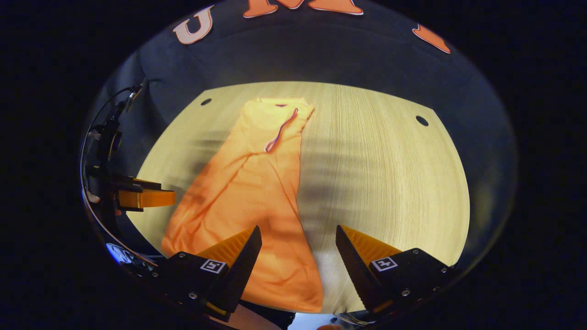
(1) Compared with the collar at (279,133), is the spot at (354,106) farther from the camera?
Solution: Yes
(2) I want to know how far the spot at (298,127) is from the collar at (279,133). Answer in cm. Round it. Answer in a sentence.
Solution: In the real scene, the spot at (298,127) and the collar at (279,133) are separated by 5cm, point to point.
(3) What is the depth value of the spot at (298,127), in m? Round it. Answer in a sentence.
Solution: In camera coordinates, the spot at (298,127) has a depth of 0.33m.
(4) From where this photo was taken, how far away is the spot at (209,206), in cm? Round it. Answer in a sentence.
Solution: The distance from the camera to the spot at (209,206) is 24cm.
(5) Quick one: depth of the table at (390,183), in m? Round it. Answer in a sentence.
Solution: Along the camera's viewing axis, the table at (390,183) is 0.25m out.
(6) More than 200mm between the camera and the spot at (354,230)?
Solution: No
